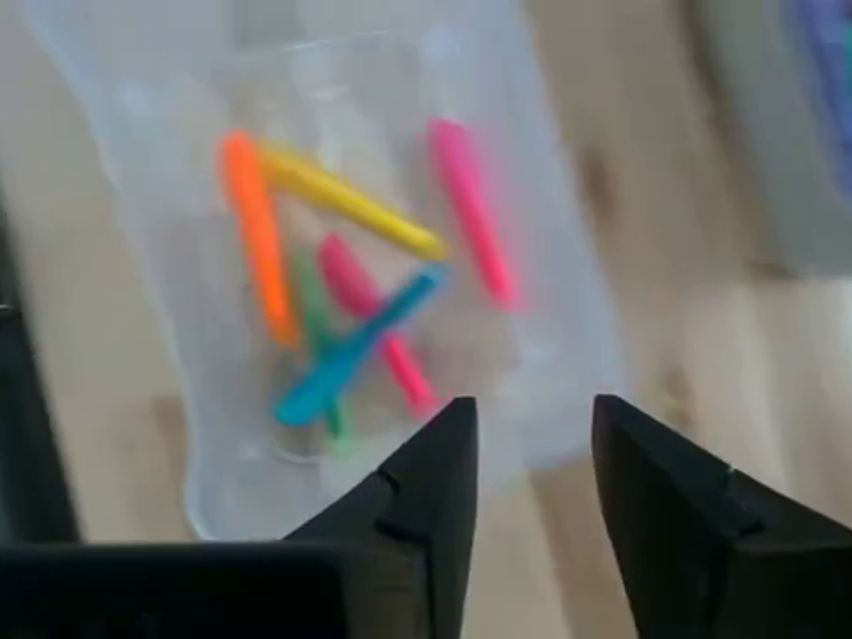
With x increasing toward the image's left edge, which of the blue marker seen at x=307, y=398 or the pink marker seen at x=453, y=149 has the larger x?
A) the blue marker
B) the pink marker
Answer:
A
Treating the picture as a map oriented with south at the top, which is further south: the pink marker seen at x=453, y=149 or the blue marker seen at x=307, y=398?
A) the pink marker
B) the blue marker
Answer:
A
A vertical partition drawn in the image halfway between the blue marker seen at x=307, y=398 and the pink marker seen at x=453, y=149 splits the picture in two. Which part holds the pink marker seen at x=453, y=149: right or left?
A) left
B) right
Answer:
B
